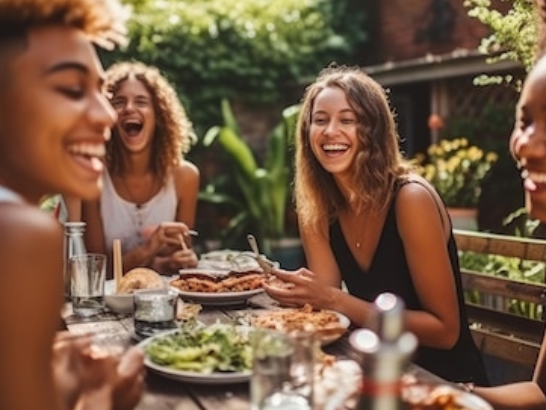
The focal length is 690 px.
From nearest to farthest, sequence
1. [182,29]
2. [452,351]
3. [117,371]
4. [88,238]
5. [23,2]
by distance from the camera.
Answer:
[23,2]
[117,371]
[452,351]
[88,238]
[182,29]

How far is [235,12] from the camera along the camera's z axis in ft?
34.2

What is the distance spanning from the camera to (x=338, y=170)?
331 centimetres

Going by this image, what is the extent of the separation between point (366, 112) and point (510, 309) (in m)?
2.50

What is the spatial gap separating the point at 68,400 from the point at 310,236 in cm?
203

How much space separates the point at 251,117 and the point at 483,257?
5563 mm

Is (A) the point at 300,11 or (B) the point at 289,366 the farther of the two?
(A) the point at 300,11

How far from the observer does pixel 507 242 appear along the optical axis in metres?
3.42

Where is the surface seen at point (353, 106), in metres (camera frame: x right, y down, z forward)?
(0.39, -0.48, 3.31)

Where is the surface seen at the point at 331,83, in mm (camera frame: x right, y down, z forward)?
(291, -597, 3378)

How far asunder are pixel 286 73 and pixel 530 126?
899 cm

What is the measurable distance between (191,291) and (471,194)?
4.64 m

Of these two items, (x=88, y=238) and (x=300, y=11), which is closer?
(x=88, y=238)

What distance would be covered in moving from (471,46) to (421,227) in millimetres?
6727

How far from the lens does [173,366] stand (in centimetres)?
210

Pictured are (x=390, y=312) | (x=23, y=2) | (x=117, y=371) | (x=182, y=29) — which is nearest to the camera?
(x=390, y=312)

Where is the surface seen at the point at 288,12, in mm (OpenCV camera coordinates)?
(242, -3063, 10892)

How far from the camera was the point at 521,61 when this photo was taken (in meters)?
3.88

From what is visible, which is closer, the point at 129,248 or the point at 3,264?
the point at 3,264

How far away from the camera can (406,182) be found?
3085 millimetres

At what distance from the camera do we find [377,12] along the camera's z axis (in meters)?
11.1

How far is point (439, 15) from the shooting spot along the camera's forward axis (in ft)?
31.5

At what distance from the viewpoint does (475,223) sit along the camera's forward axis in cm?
683
